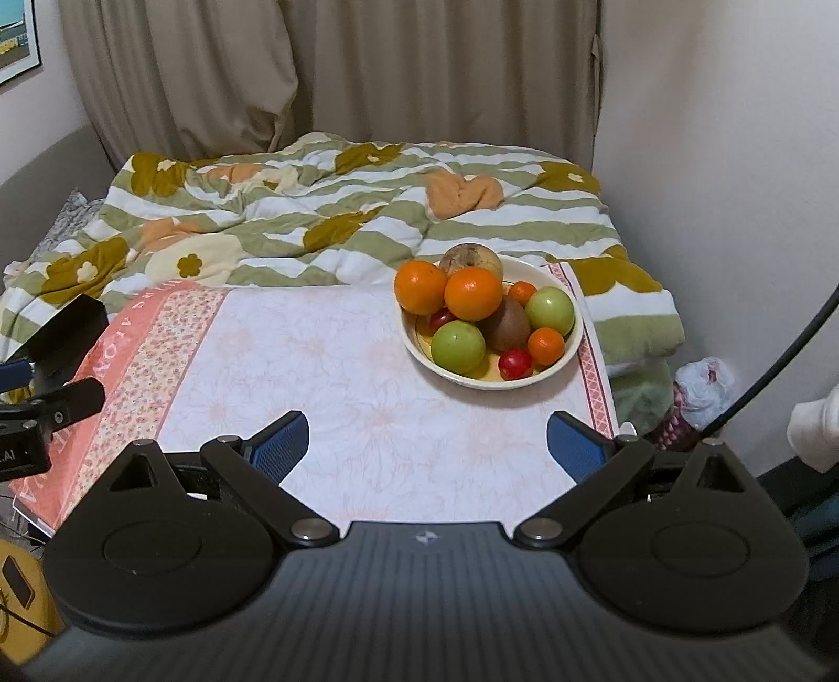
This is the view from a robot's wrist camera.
> Can you tell how far the brown kiwi is from the camera?
15.1 inches
> Using depth, how far is the smaller orange at [546, 344] from the bowl at [482, 382]?
3.0 inches
> Give me the width of the smaller orange at [546, 344], please.
1.4 inches
> How far back from the lens is the white plastic bag at [706, 382]?
25.8 inches
